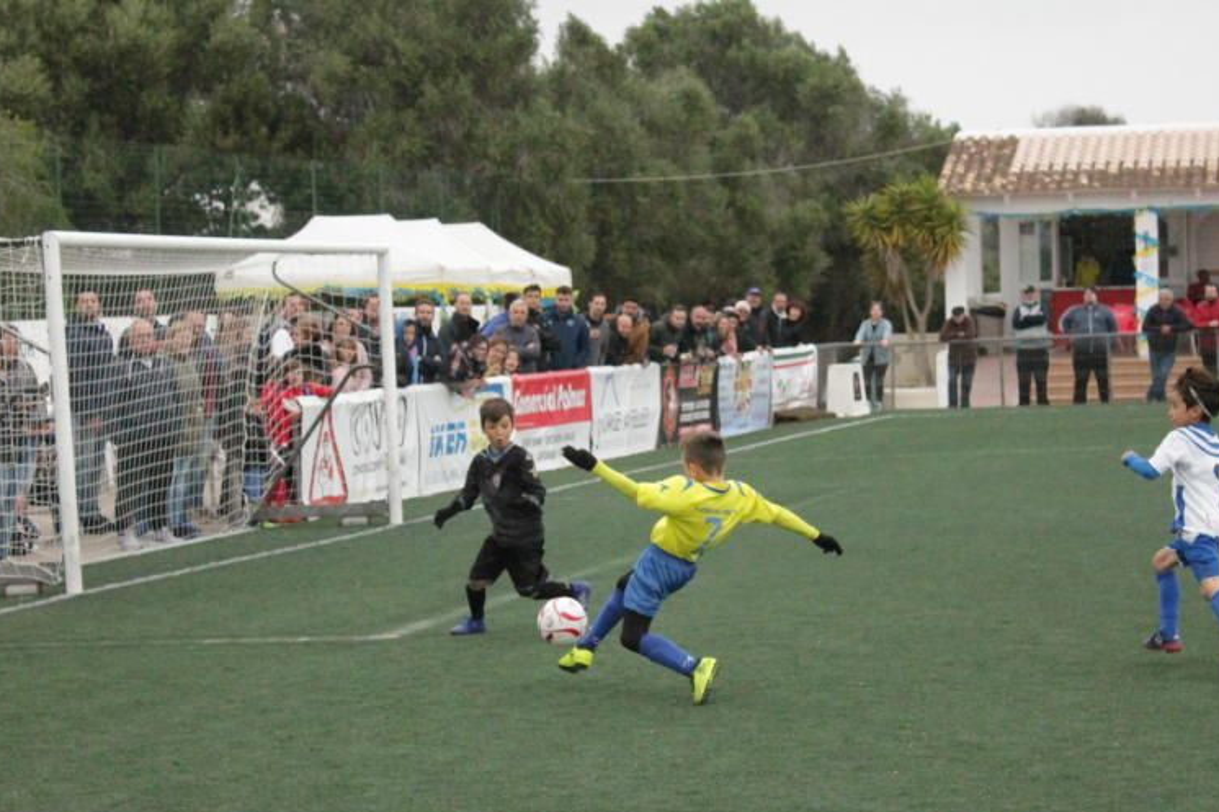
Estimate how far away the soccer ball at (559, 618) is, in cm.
1079.7
